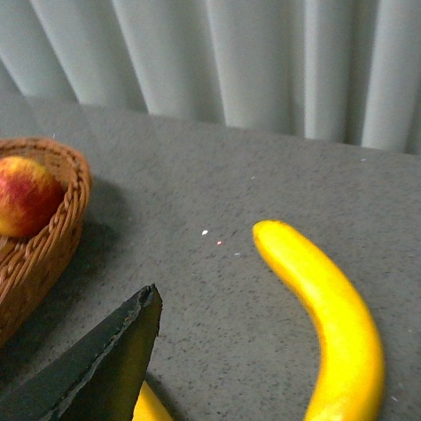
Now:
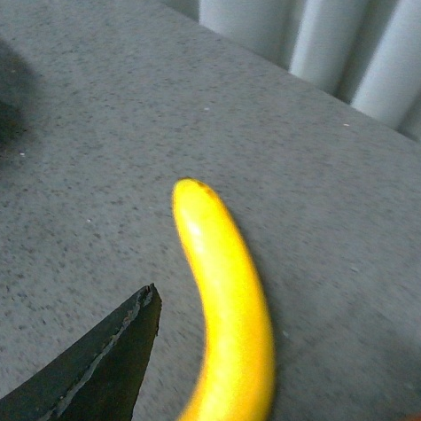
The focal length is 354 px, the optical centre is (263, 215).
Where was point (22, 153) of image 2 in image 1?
[131, 242]
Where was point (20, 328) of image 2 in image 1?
[168, 359]
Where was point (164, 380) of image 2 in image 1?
[291, 370]
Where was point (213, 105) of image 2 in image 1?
[257, 174]
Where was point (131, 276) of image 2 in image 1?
[239, 303]
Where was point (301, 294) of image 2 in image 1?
[376, 283]
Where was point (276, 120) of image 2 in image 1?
[309, 171]
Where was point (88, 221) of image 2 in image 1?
[193, 274]
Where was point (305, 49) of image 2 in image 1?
[314, 116]
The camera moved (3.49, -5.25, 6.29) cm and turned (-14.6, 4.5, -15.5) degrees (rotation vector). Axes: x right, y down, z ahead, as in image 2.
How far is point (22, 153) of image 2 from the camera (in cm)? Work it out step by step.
In image 1: (131, 242)
Lens distortion: small
Without the rotation = (131, 242) rotated by (14.6, -4.5, 15.5) degrees = (104, 109)
Disparity in x = 104 - 22 = 82 px
Pixels from centre = 104 - 263 = -159 px
Depth = (focal length * move right - pixels from centre * move ahead) / disparity = (354 * 3.49 - (-159) * 6.29) / 82 = (1235.46 - (-1000.11)) / 82 = 2235.57 / 82 = 27.3 cm
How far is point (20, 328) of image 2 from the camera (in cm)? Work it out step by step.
In image 1: (168, 359)
Lens distortion: small
Without the rotation = (168, 359) rotated by (14.6, -4.5, 15.5) degrees = (122, 233)
Disparity in x = 122 - 20 = 102 px
Pixels from centre = 122 - 263 = -141 px
Depth = (focal length * move right - pixels from centre * move ahead) / disparity = (354 * 3.49 - (-141) * 6.29) / 102 = (1235.46 - (-886.89)) / 102 = 2122.35 / 102 = 20.8 cm
